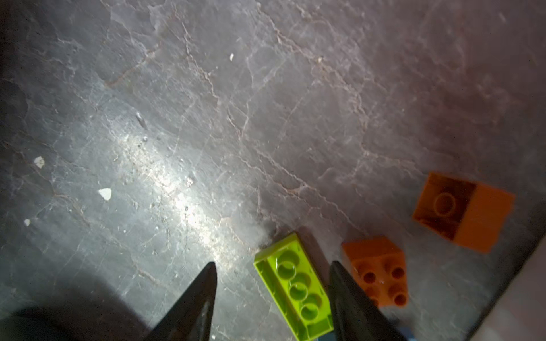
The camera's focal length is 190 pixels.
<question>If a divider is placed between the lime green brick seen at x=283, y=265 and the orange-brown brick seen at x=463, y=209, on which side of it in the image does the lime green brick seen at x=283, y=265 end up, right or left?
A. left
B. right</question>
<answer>A</answer>
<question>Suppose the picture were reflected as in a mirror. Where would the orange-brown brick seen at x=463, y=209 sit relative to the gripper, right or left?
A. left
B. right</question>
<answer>A</answer>
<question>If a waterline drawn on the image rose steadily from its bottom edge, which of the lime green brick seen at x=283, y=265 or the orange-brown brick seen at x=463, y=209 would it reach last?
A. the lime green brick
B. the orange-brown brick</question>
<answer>B</answer>
